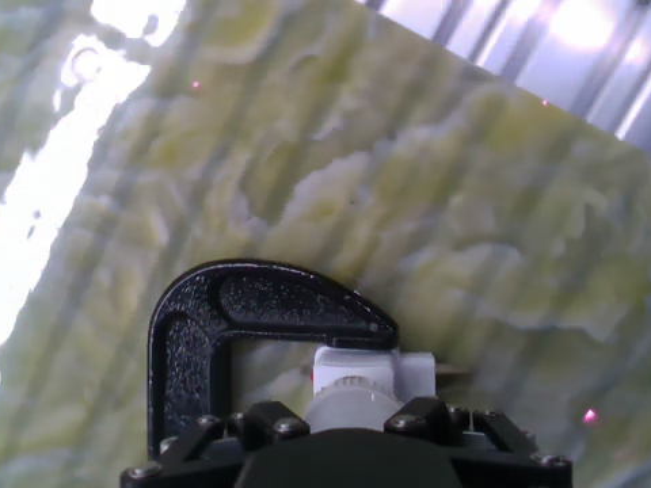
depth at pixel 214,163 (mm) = 336
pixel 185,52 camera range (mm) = 332
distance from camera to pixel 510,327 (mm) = 317
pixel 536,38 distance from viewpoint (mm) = 302
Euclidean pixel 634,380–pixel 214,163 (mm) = 248
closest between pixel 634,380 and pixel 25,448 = pixel 634,380
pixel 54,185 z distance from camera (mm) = 354
